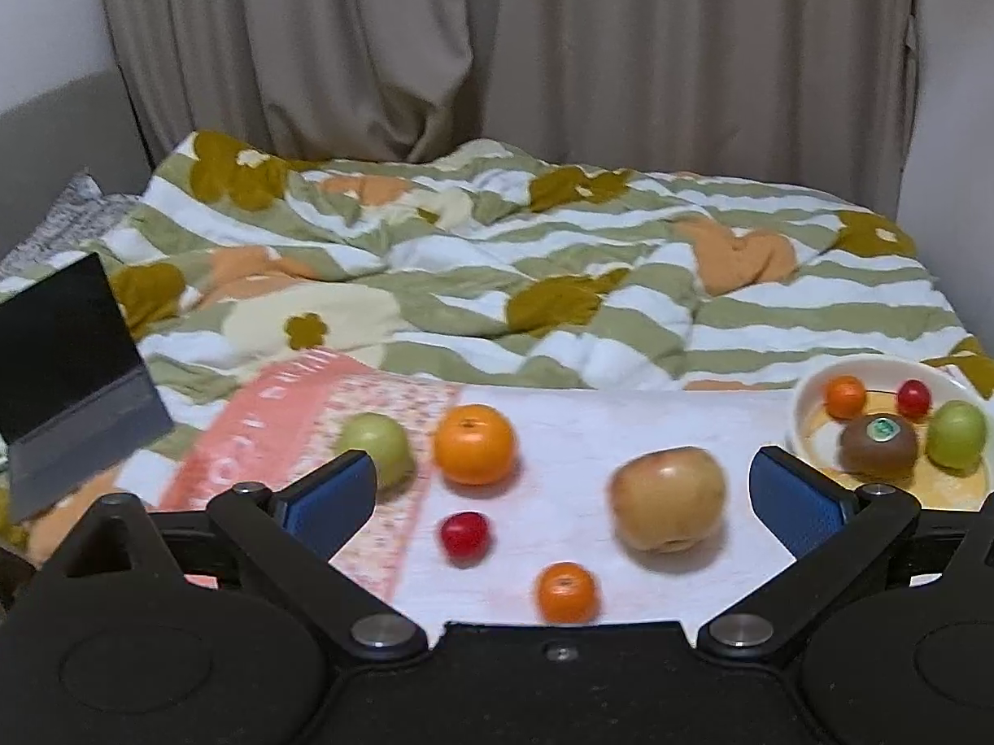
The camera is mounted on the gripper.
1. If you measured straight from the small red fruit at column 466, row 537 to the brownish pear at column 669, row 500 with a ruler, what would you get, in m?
roughly 0.125 m
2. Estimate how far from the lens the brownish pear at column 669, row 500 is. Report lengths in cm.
roughly 33.2 cm
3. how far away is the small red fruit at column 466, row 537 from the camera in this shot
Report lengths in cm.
roughly 35.3 cm
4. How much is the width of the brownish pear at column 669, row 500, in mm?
roughly 70 mm
